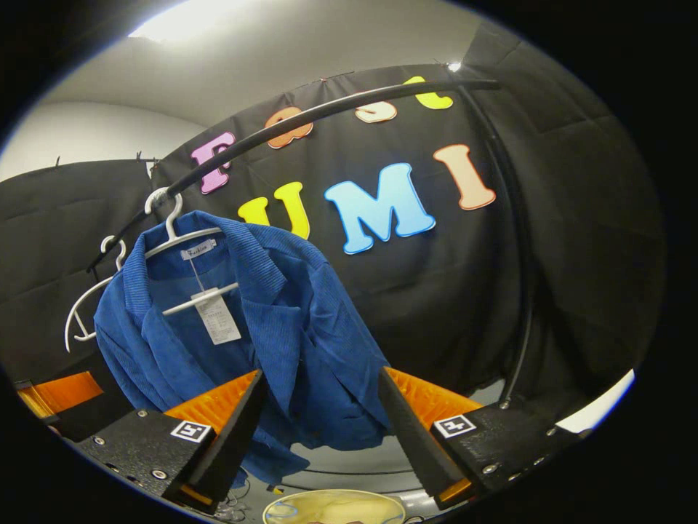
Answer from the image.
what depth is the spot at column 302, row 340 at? Approx. 31 cm.
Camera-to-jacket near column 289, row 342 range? Approx. 29 cm.
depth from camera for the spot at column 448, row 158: Approx. 79 cm.
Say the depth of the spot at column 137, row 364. Approx. 21 cm.
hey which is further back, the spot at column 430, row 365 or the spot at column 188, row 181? The spot at column 430, row 365.
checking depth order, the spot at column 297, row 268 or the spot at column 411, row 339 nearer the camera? The spot at column 297, row 268.
